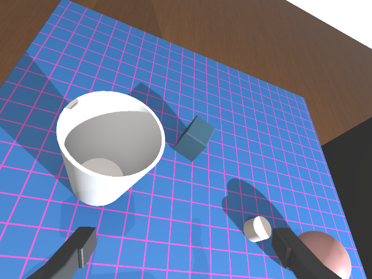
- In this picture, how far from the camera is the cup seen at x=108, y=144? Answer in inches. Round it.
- Roughly 10 in from the viewpoint.
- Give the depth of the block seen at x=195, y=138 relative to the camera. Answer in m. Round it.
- It's about 0.30 m away.
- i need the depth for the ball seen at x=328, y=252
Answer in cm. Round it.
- It's roughly 27 cm from the lens.
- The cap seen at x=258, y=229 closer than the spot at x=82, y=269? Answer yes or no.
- no
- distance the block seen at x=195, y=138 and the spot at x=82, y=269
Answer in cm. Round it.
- Somewhere around 18 cm.
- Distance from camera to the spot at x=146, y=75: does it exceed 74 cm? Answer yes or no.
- no
